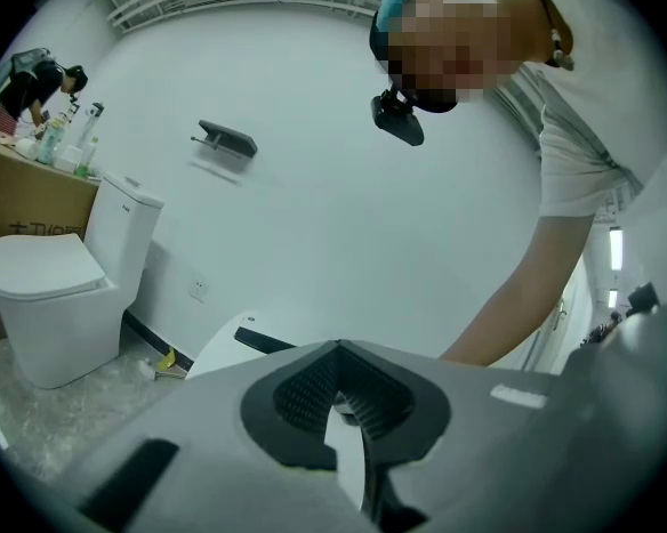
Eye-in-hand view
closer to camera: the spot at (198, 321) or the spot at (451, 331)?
the spot at (198, 321)

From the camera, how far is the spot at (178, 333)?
25.1 inches

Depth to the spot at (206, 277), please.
25.2 inches

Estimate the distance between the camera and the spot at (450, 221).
29.9 inches

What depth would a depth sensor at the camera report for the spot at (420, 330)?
30.7 inches

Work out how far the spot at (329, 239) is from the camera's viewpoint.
27.3 inches

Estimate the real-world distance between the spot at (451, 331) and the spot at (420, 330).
8.6 inches

